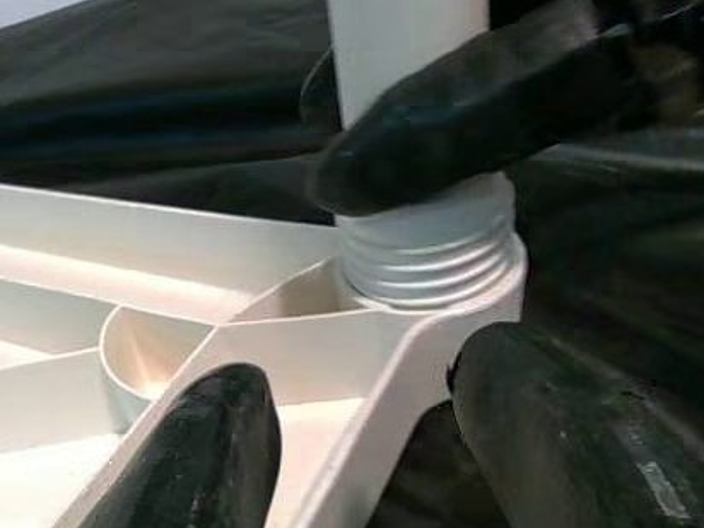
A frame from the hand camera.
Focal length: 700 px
which one is more distant the spot at pixel [161, 325] or the spot at pixel [170, 436]
Reply in plain English.
=> I think the spot at pixel [161, 325].
Depth estimate for the spot at pixel [222, 293], please. I need it in millimetres. Reply in plain English.
=> Looks like 234 mm.
Give me the range from the camera to the spot at pixel [398, 69]. I need it in millimetres. Reply in plain English.
=> Depth: 150 mm.
Looking at this photo, what's the depth of the spot at pixel [412, 236]? I need it in millimetres. Reply in plain English.
=> About 167 mm from the camera.
How far into the scene is the spot at pixel [482, 152], counting from the camera? I need it in millimetres. Reply in plain English.
=> Depth: 149 mm.
How far apart are the spot at pixel [161, 325] and the spot at pixel [482, 152] in real space, point to point? I need it in millimetres. Reply in plain English.
=> About 98 mm.
